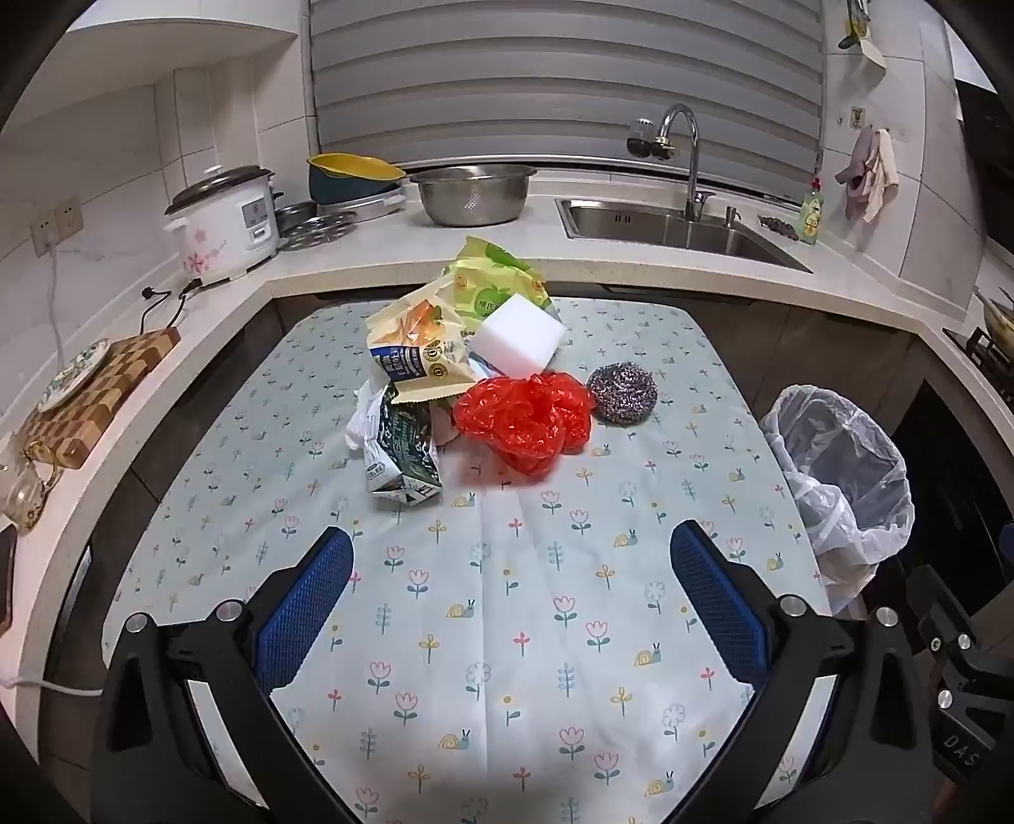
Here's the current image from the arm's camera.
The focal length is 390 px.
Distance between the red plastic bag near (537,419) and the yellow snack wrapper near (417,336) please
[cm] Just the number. 13.2
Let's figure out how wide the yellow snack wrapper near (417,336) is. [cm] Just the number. 8.3
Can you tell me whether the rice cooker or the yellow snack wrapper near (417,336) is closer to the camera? yellow snack wrapper
